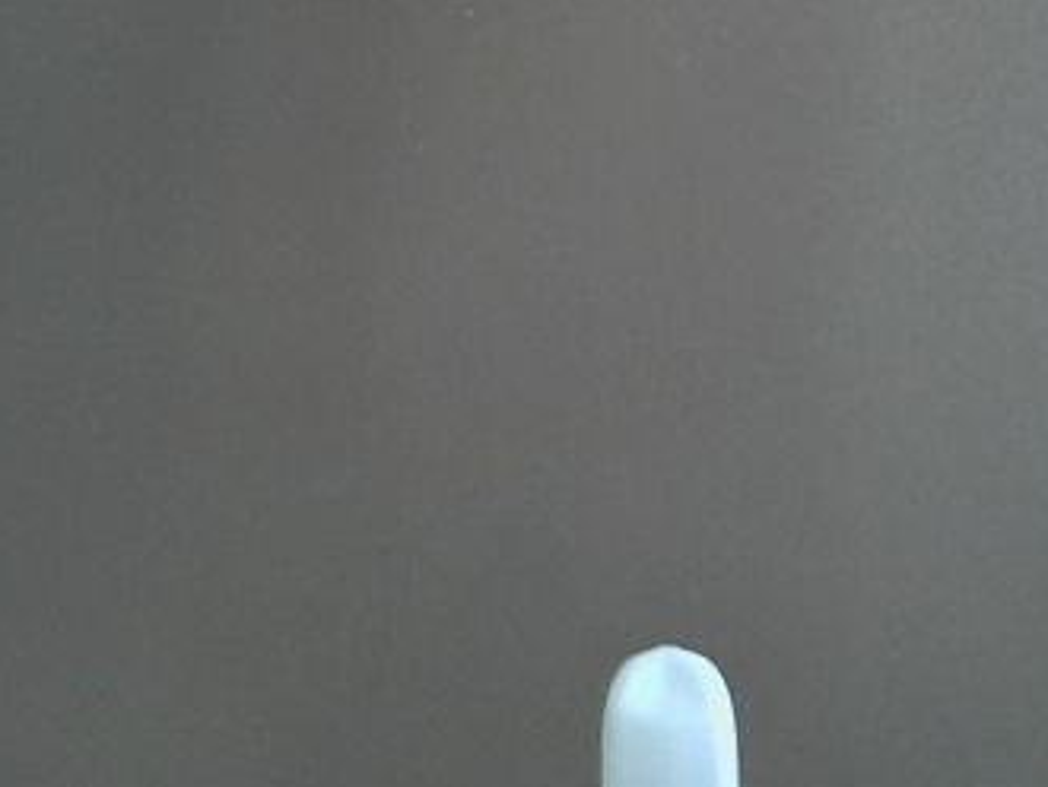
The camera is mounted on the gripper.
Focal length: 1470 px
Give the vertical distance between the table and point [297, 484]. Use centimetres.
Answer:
about 0.0 centimeters
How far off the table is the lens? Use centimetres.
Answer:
about 26.2 centimeters
